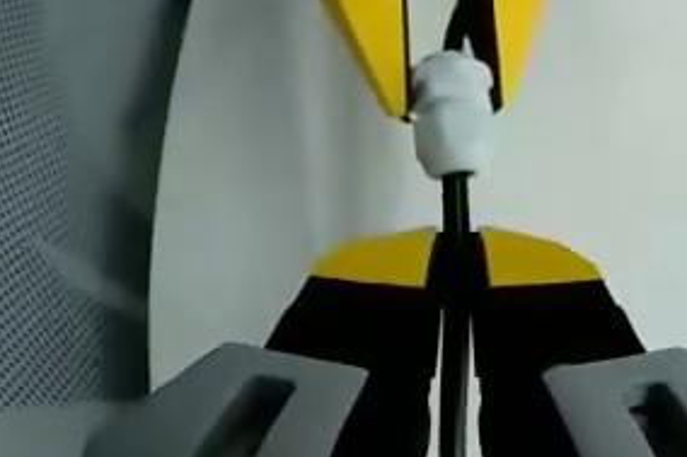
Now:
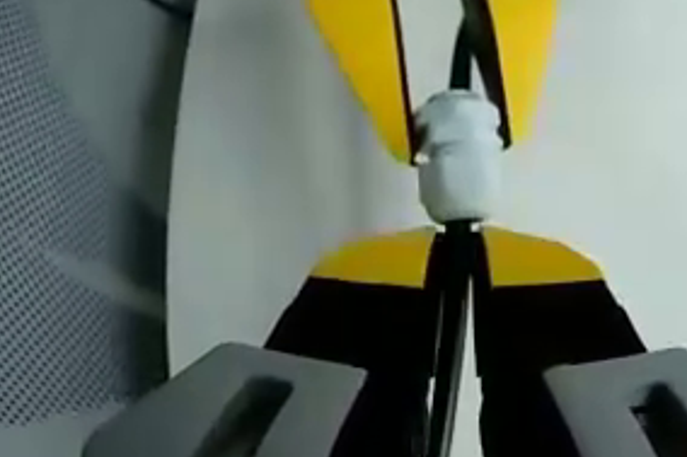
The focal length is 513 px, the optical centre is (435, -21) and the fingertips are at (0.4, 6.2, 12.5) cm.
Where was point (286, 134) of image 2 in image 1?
[280, 125]
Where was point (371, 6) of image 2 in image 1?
out of view
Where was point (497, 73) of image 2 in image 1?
[491, 40]
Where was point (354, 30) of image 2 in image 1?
out of view
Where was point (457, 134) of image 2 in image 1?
[452, 91]
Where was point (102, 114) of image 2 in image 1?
[96, 95]
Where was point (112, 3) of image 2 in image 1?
out of view
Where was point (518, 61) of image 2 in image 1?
[512, 29]
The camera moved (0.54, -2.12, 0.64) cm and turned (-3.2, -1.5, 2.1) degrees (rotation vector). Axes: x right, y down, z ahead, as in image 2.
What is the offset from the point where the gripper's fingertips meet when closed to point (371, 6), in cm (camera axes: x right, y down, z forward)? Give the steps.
Match in image 1: out of view, so can't triangulate
Depth by eye ≈ 13.7 cm
Right of the camera = (x - centre x) * depth / focal length = (371 - 435) * 13.7 / 513 = -1.7 cm
Down from the camera = (y - centre y) * depth / focal length = (6 - (-21)) * 13.7 / 513 = 0.7 cm
Offset = (right, down, depth) - fingertips = (-1.7, 0.7, 13.7) - (0.4, 6.2, 12.5) = (-2.1, -5.5, 1.2) cm
Would closing now pinch that exact spot? no
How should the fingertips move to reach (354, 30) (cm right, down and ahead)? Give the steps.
Match in image 1: out of view, so can't triangulate
Depth by eye ≈ 13.7 cm
Right of the camera = (x - centre x) * depth / focal length = (354 - 435) * 13.7 / 513 = -2.2 cm
Down from the camera = (y - centre y) * depth / focal length = (30 - (-21)) * 13.7 / 513 = 1.4 cm
Offset = (right, down, depth) - fingertips = (-2.2, 1.4, 13.7) - (0.4, 6.2, 12.5) = (-2.6, -4.8, 1.2) cm
Would closing now pinch that exact spot? no
